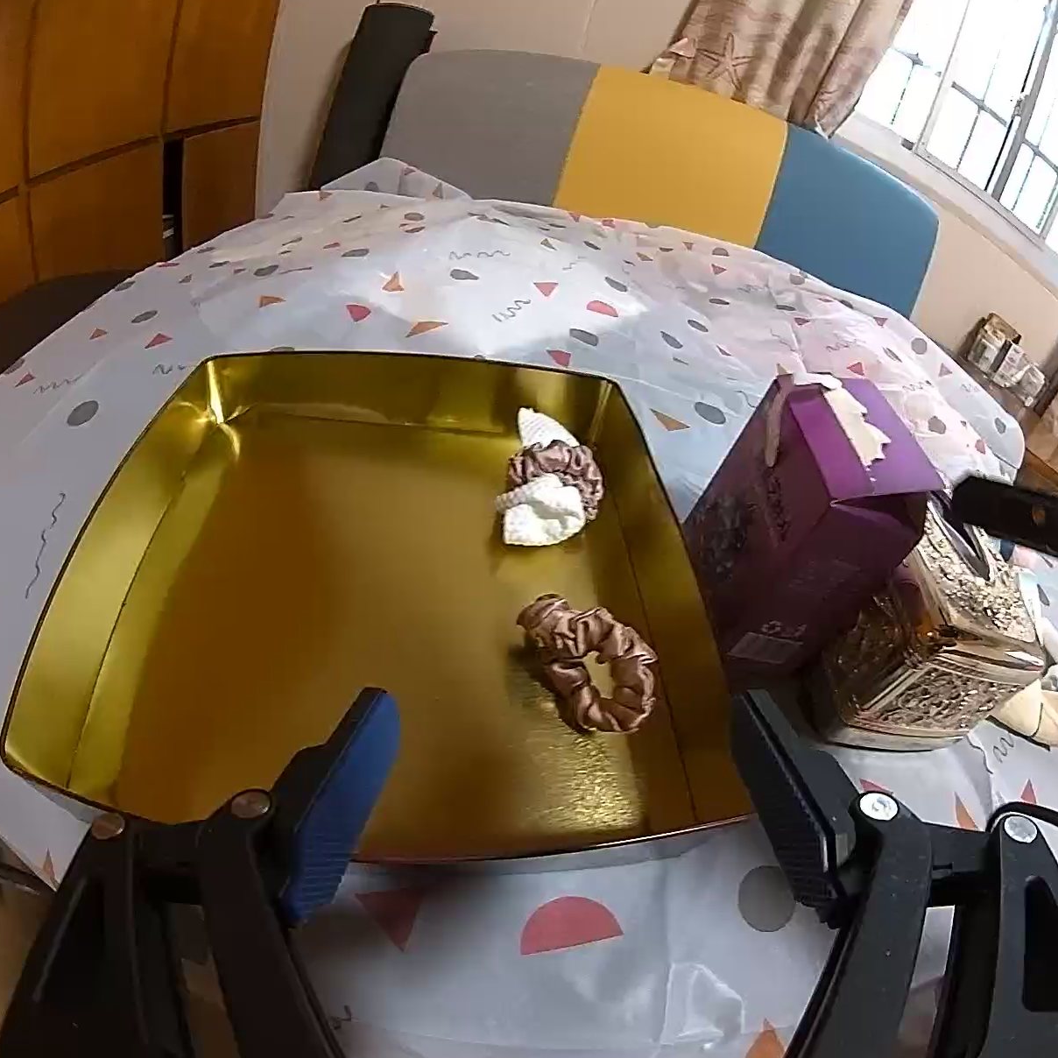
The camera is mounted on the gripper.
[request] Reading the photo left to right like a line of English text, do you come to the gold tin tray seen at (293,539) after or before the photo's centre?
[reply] Before.
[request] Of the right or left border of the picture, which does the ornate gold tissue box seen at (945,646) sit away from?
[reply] Left.
